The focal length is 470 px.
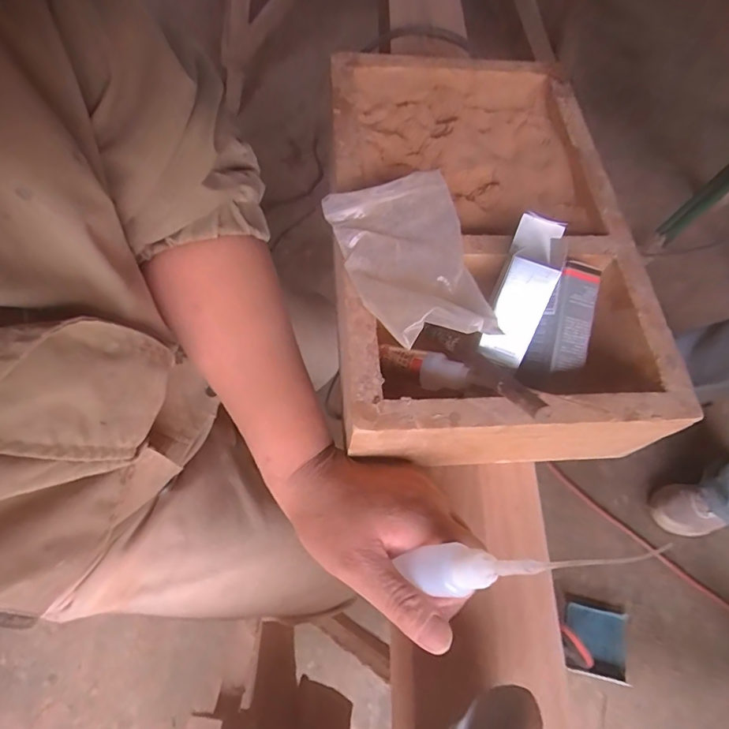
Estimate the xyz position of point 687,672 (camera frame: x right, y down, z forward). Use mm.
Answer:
(589, 562, 850)

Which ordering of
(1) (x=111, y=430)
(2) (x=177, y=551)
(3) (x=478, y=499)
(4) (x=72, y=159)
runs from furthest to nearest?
1. (2) (x=177, y=551)
2. (3) (x=478, y=499)
3. (1) (x=111, y=430)
4. (4) (x=72, y=159)

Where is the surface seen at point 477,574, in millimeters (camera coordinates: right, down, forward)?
(49, 92, 203)

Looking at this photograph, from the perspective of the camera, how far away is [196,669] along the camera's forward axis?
77.6 centimetres

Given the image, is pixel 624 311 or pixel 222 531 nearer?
pixel 624 311

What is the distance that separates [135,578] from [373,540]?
257 millimetres

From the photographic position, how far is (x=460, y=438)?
0.830 ft

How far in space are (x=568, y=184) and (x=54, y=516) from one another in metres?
0.369

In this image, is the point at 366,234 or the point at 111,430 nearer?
the point at 111,430

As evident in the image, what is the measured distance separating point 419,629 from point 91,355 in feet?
0.625

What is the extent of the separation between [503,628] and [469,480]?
8.4 centimetres

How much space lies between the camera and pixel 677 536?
93.3 cm

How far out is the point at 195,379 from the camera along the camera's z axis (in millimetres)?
362

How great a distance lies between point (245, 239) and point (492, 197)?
17.1 cm

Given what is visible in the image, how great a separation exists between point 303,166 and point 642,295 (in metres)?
1.087

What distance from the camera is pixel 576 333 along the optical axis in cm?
27.9

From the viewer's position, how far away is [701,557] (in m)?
0.934

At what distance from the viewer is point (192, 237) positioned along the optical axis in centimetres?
25.1

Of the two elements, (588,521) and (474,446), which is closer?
(474,446)

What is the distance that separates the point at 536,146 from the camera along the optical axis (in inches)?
13.82

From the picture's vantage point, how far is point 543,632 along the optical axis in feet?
0.866

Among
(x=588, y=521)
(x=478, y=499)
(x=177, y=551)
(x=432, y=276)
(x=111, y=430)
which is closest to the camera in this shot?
(x=111, y=430)

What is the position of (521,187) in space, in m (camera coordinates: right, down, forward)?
(0.114, -0.129, 0.339)
